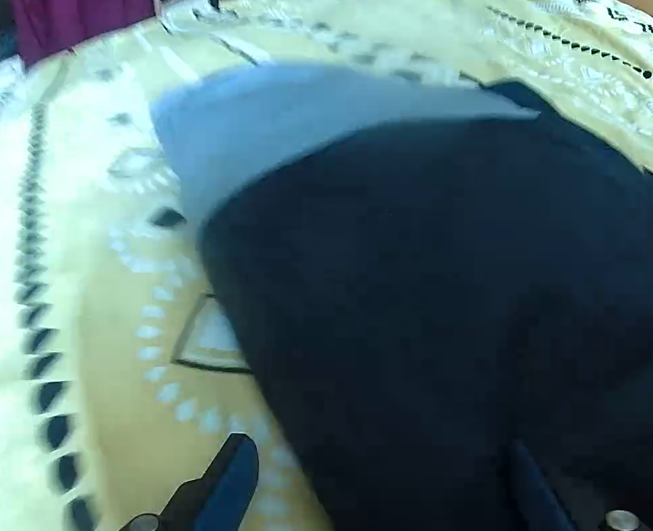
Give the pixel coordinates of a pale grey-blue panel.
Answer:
(282, 121)

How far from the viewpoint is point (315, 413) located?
12.8cm

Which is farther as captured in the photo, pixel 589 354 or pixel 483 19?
pixel 483 19

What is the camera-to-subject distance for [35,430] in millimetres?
135

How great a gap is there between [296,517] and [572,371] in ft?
0.346

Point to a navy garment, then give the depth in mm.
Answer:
(477, 323), 138 mm

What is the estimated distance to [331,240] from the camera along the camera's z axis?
0.171m

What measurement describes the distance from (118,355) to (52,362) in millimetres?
37

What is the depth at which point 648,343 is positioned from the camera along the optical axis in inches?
4.93

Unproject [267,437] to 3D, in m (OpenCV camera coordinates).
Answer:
(-0.022, 0.058, 0.134)

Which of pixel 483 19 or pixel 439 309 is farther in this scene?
pixel 483 19

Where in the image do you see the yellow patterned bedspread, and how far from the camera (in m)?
[53, 289], 0.189 m

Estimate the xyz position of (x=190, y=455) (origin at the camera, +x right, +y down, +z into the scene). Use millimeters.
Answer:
(-50, 64, 131)

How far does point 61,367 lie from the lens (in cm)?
15.7

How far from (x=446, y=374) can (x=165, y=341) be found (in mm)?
114

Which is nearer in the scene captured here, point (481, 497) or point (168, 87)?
point (481, 497)

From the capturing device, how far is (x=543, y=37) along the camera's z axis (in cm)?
54.5

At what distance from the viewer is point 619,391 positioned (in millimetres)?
115

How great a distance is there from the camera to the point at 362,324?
14.3cm

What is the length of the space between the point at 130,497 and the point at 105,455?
2.0cm
